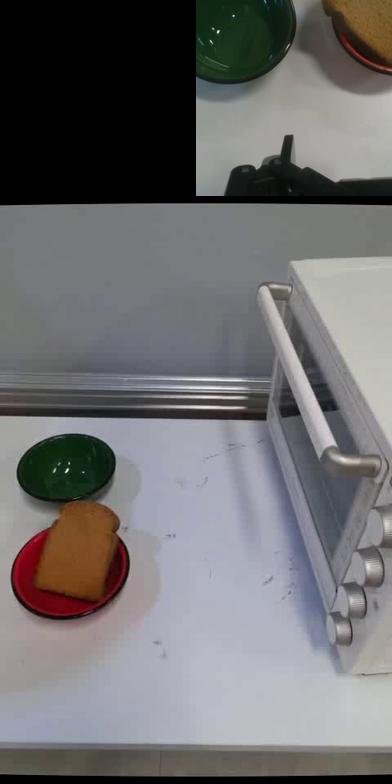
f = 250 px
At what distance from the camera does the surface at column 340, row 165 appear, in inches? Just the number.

12.7

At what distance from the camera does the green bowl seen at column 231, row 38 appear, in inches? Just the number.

14.0

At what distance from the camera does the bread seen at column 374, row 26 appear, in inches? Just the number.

11.7

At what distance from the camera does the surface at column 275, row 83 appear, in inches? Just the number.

13.6

